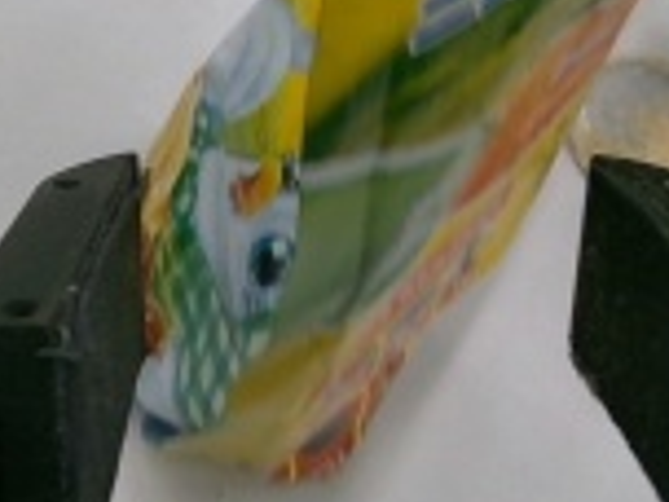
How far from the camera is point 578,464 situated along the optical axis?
249 mm

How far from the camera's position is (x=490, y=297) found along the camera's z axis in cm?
26.3

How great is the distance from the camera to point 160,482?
0.20 m

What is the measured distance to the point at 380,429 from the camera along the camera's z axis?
0.761ft

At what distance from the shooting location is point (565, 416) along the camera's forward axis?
0.836 feet

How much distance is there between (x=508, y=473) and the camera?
240 millimetres

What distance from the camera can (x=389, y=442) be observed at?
231 mm

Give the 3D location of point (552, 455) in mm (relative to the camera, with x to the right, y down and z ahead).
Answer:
(55, 52, 247)

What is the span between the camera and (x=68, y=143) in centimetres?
23.5

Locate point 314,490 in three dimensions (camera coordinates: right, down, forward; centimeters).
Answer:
(-0.5, 5.4, 21.8)

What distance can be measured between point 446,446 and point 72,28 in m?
0.15

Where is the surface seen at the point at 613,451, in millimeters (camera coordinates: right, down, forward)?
(72, 52, 255)

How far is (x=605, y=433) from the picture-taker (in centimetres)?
25.7
